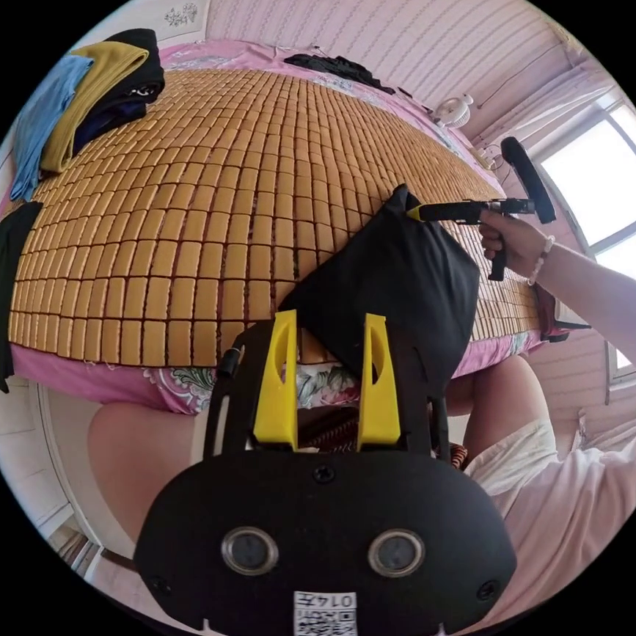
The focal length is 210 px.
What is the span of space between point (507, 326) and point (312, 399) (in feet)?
1.783

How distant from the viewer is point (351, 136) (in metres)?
0.378

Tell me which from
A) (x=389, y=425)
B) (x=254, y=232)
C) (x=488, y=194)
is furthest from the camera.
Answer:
(x=488, y=194)

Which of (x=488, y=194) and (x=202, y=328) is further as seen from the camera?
(x=488, y=194)

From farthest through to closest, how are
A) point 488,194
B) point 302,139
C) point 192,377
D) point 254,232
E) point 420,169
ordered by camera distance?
point 488,194, point 420,169, point 302,139, point 254,232, point 192,377

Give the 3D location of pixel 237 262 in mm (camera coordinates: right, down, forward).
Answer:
(-90, -60, 214)

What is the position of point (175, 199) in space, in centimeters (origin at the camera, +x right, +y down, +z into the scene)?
(-18.4, -14.7, 20.1)

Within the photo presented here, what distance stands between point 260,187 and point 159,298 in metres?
0.194

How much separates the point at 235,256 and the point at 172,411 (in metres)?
0.183

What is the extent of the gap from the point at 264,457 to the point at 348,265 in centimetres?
23.5

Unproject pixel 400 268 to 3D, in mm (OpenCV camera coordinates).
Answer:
(124, -73, 289)

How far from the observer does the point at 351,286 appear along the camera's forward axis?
0.814 feet

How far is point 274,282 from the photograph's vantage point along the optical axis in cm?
22.4

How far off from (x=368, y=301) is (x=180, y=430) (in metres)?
0.268

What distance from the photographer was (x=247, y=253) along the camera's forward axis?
0.224 m

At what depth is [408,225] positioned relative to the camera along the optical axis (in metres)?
0.319

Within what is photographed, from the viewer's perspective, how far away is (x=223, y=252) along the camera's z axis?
8.44 inches

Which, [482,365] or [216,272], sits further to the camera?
[482,365]

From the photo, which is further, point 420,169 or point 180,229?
point 420,169

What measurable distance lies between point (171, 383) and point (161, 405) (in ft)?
0.107

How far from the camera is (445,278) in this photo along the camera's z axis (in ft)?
1.089

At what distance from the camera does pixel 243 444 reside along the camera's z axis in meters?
0.058

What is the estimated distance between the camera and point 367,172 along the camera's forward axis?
34.7 centimetres
